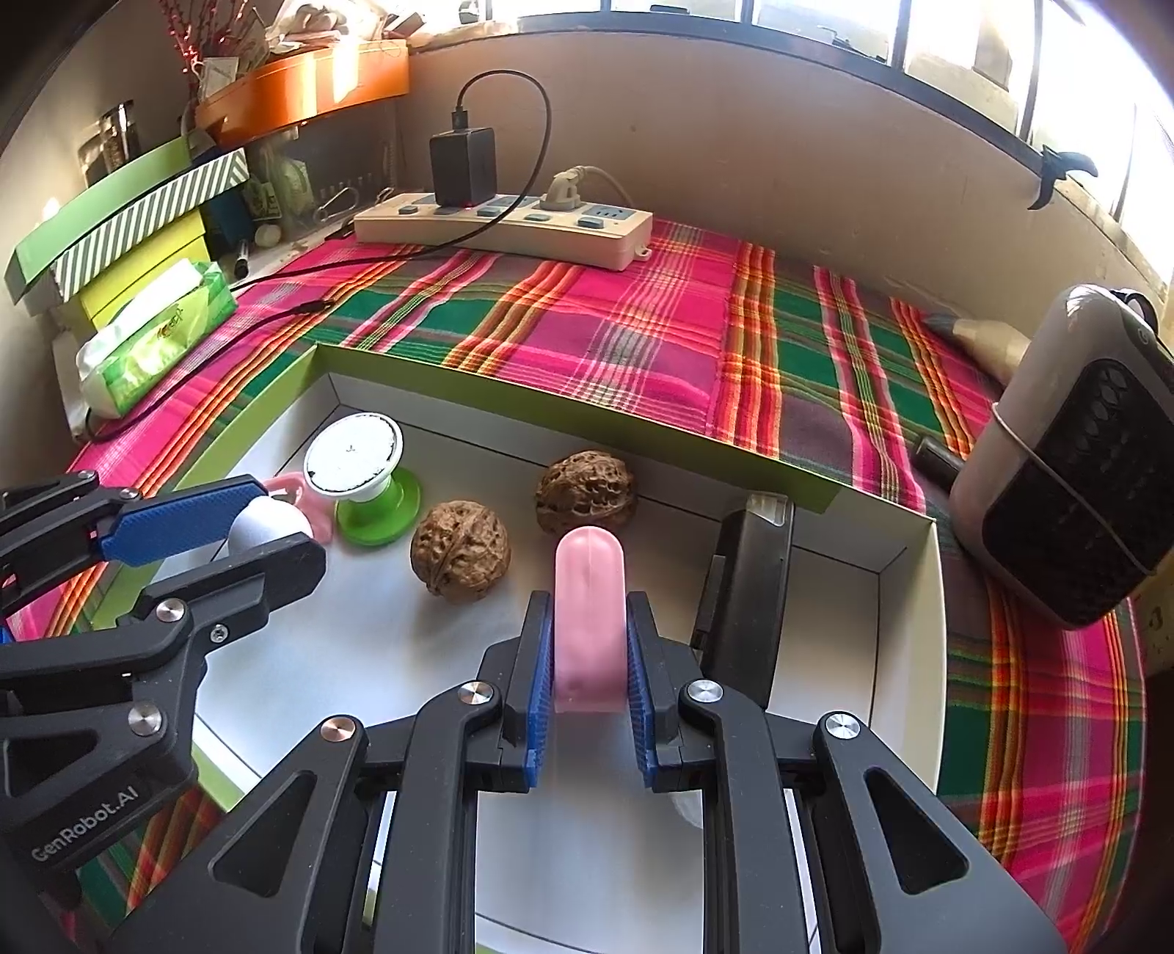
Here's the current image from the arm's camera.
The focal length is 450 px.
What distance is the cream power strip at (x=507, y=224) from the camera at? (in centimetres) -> 27.5 centimetres
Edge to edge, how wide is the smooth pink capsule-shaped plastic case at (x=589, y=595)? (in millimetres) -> 17 millimetres
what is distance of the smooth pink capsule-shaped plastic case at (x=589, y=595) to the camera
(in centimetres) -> 10.8 centimetres
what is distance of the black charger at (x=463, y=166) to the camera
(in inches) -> 10.6 inches
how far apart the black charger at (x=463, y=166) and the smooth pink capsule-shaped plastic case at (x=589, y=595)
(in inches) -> 13.0 inches
